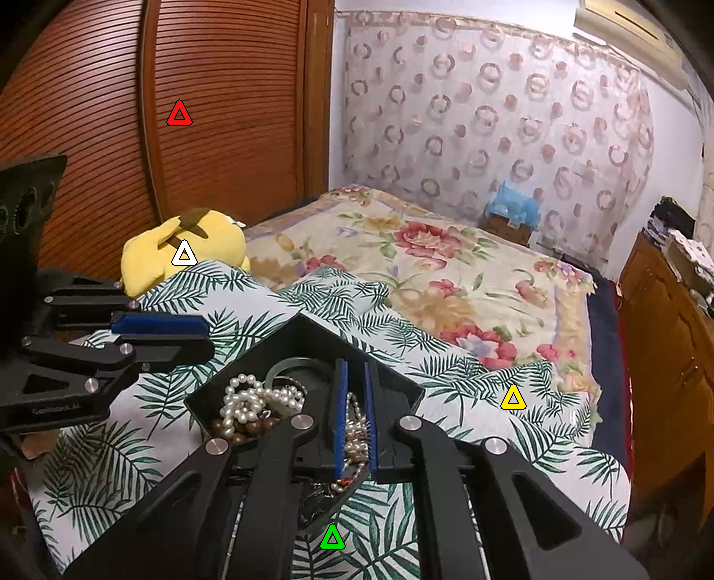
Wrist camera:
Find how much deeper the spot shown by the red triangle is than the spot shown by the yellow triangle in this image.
5.0 inches
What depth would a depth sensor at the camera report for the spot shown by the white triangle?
23.0 inches
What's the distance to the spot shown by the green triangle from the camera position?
5.7 inches
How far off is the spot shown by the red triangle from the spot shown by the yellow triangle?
46.2 inches
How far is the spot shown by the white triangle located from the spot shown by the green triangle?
26.4 inches
